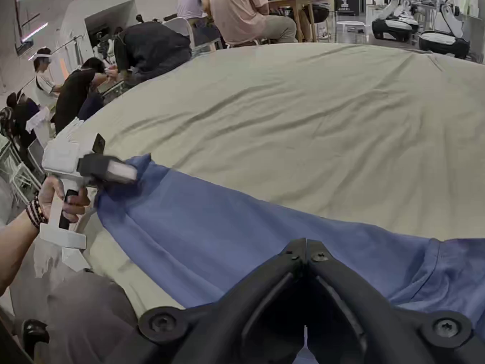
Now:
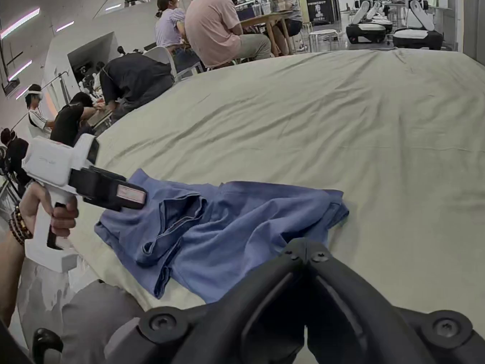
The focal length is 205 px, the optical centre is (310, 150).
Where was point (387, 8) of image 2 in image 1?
[414, 8]
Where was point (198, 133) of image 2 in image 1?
[217, 117]
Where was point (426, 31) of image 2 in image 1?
[453, 37]
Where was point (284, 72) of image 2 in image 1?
[314, 61]
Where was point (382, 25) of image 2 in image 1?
[409, 25]
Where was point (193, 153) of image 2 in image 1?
[211, 140]
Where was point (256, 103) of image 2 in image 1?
[284, 91]
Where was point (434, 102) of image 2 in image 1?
[474, 120]
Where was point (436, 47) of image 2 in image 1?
[461, 55]
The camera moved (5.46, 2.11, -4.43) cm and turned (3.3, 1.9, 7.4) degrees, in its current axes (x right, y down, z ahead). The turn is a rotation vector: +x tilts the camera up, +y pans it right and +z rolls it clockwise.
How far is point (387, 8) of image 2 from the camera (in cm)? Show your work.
In image 1: (414, 8)
Lens distortion: too large to triangulate
Estimated depth ≈ 303.8 cm
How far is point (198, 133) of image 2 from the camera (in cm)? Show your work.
In image 1: (217, 117)
Lens distortion: too large to triangulate
Estimated depth ≈ 47.8 cm
